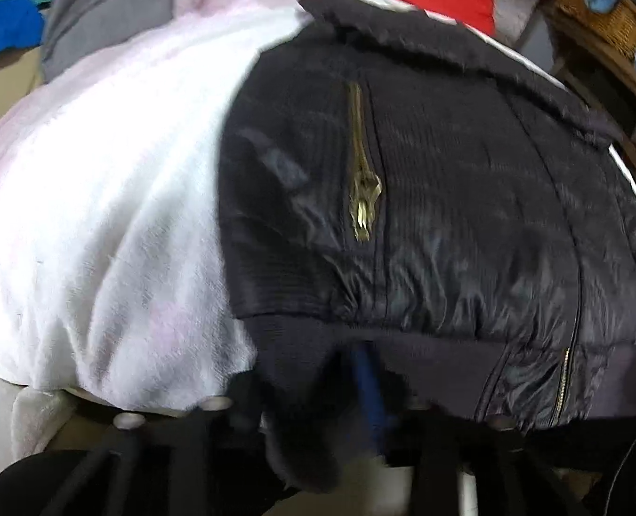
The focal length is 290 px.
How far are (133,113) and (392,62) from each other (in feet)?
0.79

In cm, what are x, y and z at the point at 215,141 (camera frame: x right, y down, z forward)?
(-6.6, -7.6, 16.8)

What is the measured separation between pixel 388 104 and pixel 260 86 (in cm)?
8.8

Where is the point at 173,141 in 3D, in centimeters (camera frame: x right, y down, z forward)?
(-9.7, -8.0, 16.6)

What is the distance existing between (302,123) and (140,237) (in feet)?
0.36

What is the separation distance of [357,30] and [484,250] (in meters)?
0.25

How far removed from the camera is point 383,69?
8.50 inches

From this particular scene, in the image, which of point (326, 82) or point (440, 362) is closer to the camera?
point (440, 362)

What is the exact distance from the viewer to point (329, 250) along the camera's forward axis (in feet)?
0.40

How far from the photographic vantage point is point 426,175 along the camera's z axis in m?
0.14

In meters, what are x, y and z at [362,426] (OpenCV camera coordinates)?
(0.020, 0.073, 0.109)

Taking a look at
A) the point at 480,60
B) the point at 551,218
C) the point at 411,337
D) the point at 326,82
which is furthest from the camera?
the point at 480,60

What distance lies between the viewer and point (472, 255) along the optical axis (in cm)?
12.3

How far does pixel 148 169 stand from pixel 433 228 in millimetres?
169

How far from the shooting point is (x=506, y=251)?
0.417ft

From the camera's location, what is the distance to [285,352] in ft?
0.34

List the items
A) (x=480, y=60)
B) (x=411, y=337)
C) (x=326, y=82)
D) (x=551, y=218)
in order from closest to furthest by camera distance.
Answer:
(x=411, y=337), (x=551, y=218), (x=326, y=82), (x=480, y=60)

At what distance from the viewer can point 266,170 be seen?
0.13 metres

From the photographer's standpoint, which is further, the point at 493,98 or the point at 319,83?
the point at 493,98

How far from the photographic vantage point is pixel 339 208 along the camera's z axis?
0.13 metres

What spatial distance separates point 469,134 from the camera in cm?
17.6

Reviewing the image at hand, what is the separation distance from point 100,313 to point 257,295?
0.331 ft

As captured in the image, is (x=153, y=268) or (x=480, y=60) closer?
(x=153, y=268)
